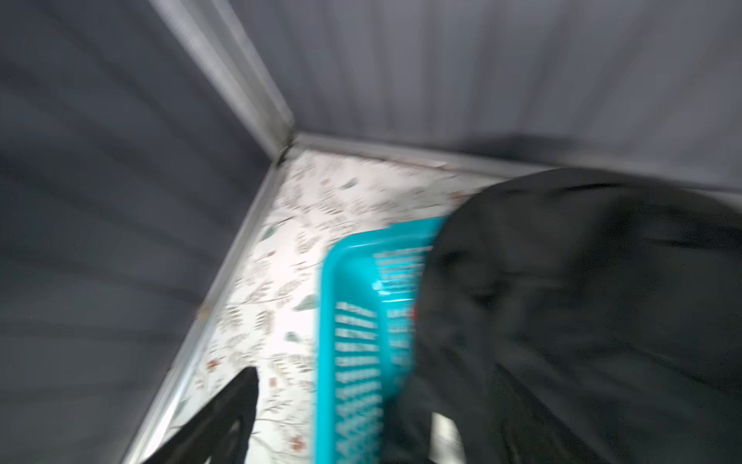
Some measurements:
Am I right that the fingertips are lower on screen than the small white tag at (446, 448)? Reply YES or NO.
NO
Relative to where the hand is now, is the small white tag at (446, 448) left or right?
right
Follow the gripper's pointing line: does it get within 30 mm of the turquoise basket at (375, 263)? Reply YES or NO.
NO
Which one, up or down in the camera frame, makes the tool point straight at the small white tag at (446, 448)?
down
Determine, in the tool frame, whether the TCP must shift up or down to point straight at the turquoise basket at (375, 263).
down
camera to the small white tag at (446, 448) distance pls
~242 mm
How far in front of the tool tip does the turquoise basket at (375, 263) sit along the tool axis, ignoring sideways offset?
~151 mm
